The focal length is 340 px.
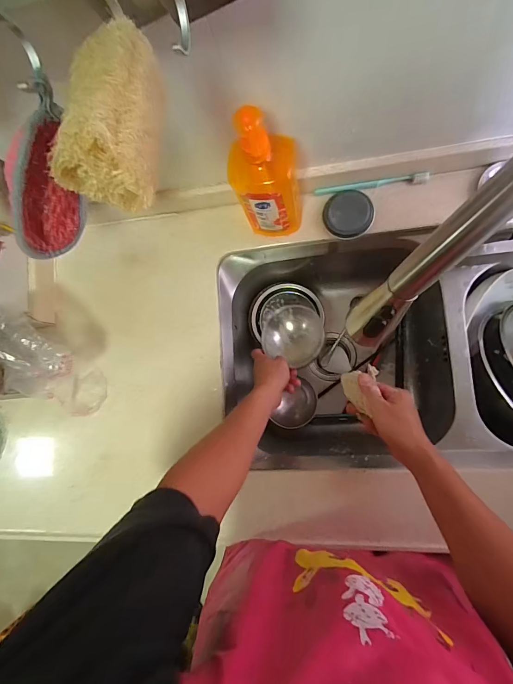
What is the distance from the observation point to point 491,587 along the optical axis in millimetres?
347

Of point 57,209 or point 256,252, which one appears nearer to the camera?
point 57,209

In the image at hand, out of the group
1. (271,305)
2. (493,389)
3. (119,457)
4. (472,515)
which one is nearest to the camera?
(472,515)

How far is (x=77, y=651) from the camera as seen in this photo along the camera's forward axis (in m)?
0.217

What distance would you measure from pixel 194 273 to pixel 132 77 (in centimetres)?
44.5

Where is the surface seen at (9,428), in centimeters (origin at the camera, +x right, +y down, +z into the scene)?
(-48.8, 17.2, 67.6)

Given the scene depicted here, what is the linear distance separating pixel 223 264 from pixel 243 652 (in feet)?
1.768

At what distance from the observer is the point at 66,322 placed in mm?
662

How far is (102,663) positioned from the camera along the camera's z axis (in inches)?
8.42

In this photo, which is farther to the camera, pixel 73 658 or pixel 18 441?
pixel 18 441

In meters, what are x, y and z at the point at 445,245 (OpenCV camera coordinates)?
(0.127, -0.065, 0.230)

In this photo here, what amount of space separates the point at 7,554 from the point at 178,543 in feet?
4.551

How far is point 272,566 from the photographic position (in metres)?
0.392

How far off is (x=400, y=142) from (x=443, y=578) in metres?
0.607

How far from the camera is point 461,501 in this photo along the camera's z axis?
0.391 meters

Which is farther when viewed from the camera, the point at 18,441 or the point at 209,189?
the point at 18,441

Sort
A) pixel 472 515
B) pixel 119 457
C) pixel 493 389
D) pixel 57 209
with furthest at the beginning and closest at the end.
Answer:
1. pixel 119 457
2. pixel 493 389
3. pixel 472 515
4. pixel 57 209

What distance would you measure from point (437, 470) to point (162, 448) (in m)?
0.447

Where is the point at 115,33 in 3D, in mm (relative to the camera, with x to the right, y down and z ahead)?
(-83, -181, 201)

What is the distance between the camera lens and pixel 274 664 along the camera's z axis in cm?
22.2

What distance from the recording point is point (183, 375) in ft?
2.053

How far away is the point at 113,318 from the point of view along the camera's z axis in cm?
64.3

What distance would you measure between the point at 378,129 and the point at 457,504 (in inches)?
20.62
